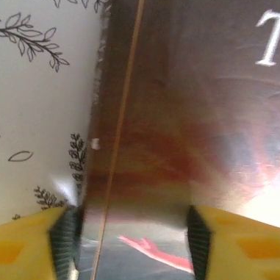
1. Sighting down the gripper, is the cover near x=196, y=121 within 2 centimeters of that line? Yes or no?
no
